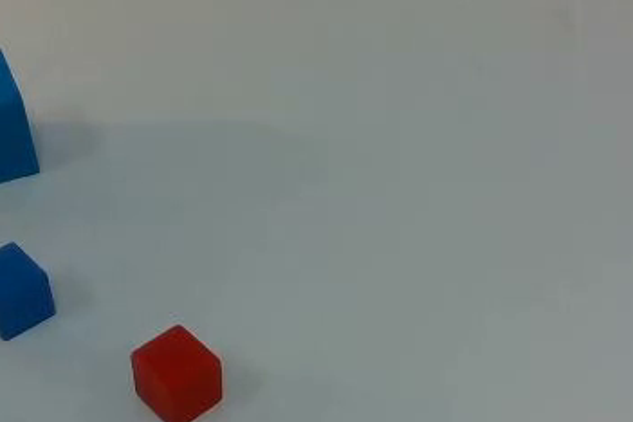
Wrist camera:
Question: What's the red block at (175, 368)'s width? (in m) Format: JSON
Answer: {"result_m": 0.040}

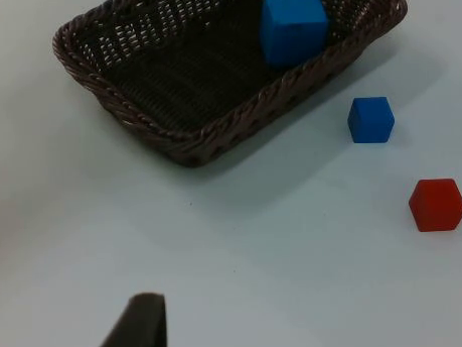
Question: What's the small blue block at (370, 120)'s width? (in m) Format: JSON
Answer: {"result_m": 0.039}

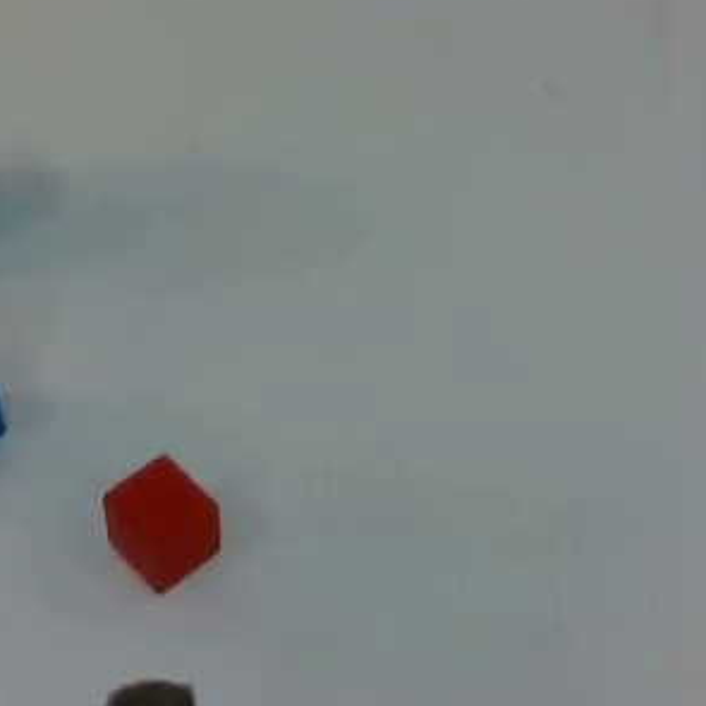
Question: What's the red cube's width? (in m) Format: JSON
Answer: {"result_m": 0.036}

